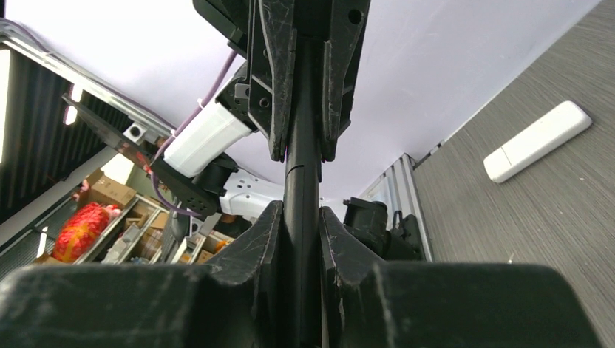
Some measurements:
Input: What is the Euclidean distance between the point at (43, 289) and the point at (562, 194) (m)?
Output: 0.47 metres
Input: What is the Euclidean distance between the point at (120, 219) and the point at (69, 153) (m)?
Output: 1.05 metres
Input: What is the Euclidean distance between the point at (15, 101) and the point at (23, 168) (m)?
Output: 0.80 metres
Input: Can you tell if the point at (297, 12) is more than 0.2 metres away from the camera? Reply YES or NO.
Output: NO
